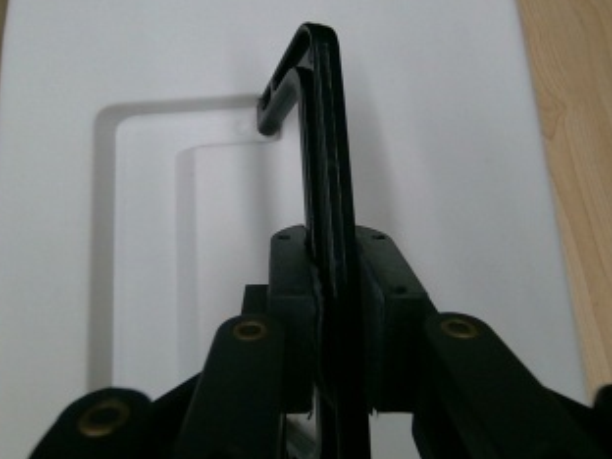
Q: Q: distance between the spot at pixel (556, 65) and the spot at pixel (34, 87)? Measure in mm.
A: Straight line: 314 mm.
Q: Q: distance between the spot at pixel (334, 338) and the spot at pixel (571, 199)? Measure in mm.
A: Straight line: 262 mm.
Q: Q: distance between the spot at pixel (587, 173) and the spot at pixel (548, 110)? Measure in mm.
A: Straight line: 49 mm.
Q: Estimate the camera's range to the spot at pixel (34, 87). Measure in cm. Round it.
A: Roughly 15 cm.
